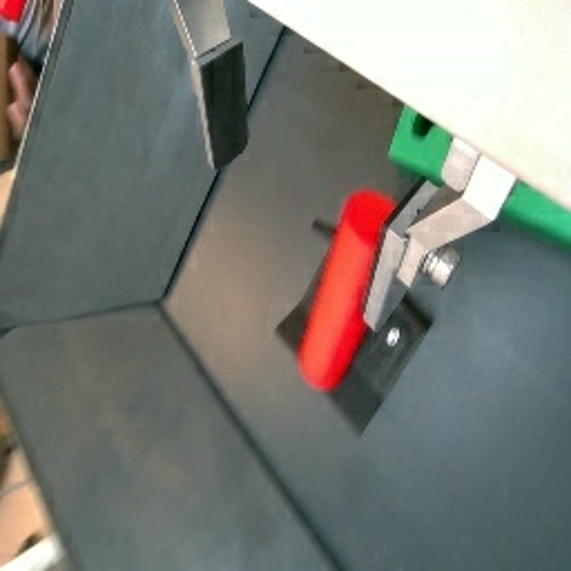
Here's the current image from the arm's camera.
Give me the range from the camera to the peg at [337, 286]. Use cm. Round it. About 27 cm from the camera.
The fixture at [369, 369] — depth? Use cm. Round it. Looks like 36 cm.
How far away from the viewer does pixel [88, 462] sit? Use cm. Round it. 41 cm.
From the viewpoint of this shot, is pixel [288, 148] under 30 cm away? No
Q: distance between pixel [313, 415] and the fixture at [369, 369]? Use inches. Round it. approx 3 in
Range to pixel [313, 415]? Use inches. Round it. The depth is 16 in.
